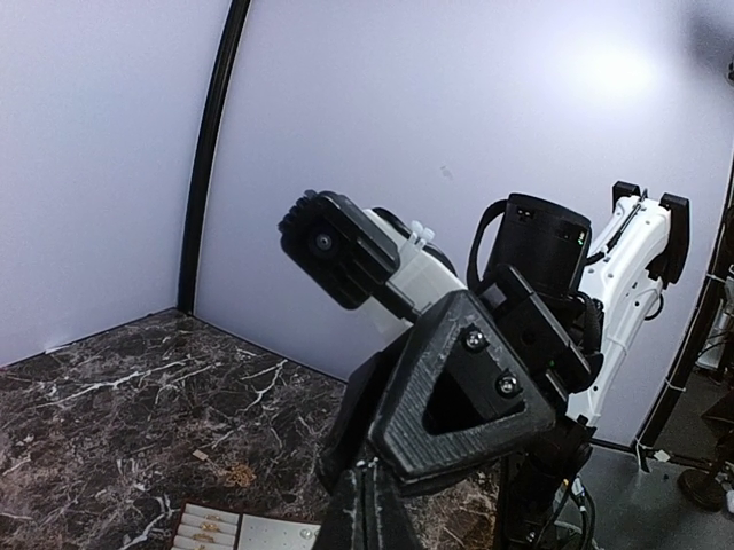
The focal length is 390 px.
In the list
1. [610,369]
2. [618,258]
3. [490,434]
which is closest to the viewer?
[490,434]

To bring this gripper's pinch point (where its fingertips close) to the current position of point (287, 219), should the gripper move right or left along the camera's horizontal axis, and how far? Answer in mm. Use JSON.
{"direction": "left", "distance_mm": 34}

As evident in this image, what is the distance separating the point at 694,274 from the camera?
0.507 m

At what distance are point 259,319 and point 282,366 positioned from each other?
16.5 cm

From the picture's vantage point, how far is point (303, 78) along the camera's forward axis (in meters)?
0.693

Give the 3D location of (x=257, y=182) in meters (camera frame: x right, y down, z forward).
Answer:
(-0.202, -0.191, 0.766)

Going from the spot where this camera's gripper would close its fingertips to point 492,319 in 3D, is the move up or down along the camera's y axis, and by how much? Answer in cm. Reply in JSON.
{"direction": "up", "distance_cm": 3.6}

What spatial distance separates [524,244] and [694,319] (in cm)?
58.4

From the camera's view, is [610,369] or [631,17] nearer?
[610,369]

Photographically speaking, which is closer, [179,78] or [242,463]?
[242,463]

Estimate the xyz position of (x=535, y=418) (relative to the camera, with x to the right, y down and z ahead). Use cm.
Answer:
(6.5, 5.2, 12.7)

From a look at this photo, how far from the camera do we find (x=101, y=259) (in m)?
0.617

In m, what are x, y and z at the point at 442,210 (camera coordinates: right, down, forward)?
(0.142, -0.112, 0.647)

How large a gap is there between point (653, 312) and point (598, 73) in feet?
1.291

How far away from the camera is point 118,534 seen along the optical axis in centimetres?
27.5

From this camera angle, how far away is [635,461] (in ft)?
1.780

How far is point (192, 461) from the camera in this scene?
1.343 ft

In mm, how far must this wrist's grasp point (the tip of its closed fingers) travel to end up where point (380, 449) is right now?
12

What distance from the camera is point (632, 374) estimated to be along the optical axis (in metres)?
0.574

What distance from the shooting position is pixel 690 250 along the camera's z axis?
504 mm

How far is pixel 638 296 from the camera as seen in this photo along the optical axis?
14.56 inches

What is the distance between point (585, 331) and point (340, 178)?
545mm

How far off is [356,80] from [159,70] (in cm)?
37.2

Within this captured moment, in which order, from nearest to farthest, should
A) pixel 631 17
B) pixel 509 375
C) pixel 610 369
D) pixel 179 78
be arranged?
pixel 509 375 → pixel 610 369 → pixel 631 17 → pixel 179 78

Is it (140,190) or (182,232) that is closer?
(140,190)

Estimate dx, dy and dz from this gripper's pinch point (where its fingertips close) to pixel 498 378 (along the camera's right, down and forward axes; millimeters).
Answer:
(49, -17, 43)

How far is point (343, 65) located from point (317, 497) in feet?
2.286
